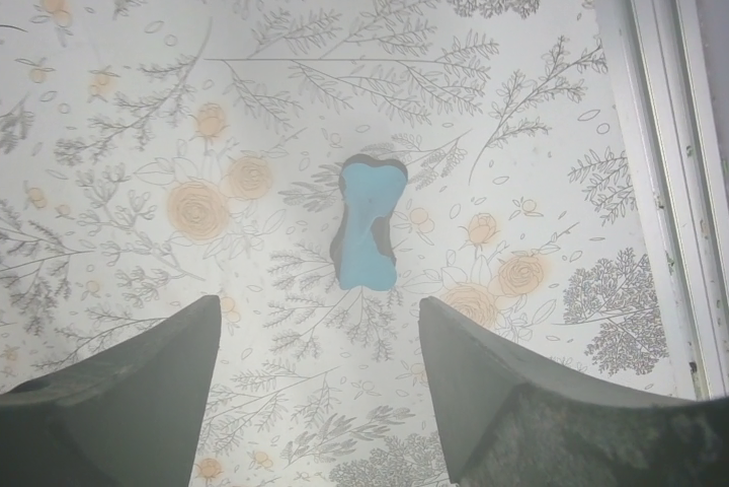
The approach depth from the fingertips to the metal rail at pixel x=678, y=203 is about 9.9 cm.
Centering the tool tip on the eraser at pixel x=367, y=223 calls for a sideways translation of 2.6 cm right.
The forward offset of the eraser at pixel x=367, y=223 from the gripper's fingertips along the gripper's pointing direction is 8.2 cm.
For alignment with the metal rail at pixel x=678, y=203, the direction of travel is right.
